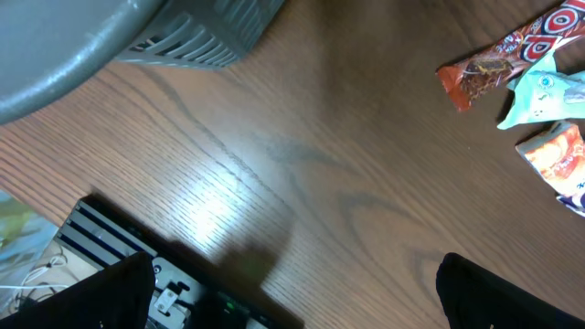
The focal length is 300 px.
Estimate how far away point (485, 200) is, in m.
0.34
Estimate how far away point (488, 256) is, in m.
0.35
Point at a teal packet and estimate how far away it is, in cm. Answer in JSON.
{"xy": [549, 99], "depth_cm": 28.3}
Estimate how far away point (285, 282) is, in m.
0.36
